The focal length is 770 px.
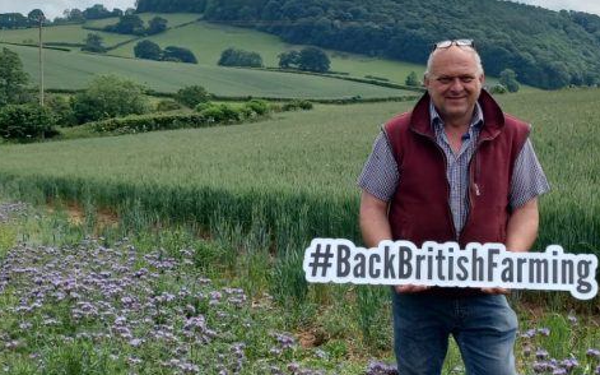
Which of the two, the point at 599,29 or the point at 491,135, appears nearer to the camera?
the point at 491,135

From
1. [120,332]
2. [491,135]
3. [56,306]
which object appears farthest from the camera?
[56,306]

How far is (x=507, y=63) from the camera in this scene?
55047 mm

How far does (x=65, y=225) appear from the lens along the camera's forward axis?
12.0 metres

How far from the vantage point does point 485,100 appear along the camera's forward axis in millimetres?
3903

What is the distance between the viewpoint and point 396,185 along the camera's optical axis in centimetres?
399

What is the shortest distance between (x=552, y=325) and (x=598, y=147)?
11.7 meters

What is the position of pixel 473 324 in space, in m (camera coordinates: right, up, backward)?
(0.90, -0.71, -3.93)

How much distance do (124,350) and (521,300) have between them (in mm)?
4497

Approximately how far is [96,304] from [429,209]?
3.09 meters

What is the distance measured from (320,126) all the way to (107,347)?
3168 cm

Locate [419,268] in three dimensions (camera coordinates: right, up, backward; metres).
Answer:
(0.57, -0.39, -3.61)

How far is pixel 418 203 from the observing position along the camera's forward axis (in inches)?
153

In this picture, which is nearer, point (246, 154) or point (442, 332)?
point (442, 332)

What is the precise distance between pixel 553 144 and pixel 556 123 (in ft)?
21.4

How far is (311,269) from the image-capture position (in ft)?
12.1

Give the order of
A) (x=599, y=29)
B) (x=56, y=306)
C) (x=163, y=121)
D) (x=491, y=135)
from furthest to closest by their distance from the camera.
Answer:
(x=599, y=29), (x=163, y=121), (x=56, y=306), (x=491, y=135)

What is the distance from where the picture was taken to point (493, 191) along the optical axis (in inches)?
152

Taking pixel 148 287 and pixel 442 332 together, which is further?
pixel 148 287

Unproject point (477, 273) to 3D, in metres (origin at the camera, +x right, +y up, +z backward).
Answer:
(0.84, -0.41, -3.58)

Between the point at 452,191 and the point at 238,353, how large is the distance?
6.18 ft

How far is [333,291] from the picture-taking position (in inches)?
323

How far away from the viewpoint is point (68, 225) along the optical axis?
12.1m
